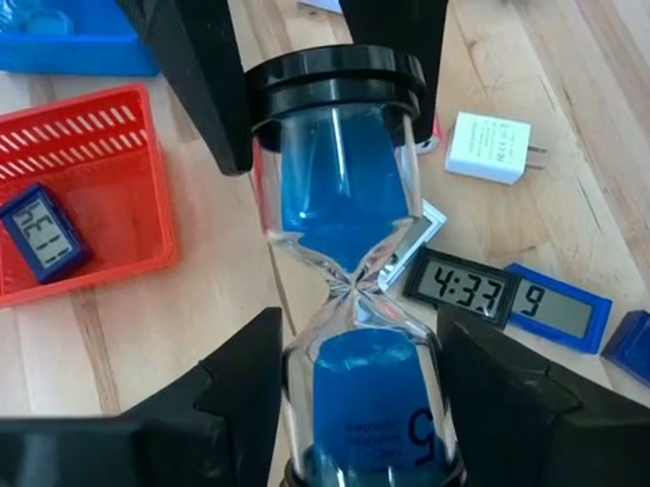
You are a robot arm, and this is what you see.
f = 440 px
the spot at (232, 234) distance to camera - 29.5 cm
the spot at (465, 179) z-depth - 29.7 cm
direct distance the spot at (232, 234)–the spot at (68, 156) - 12.5 cm
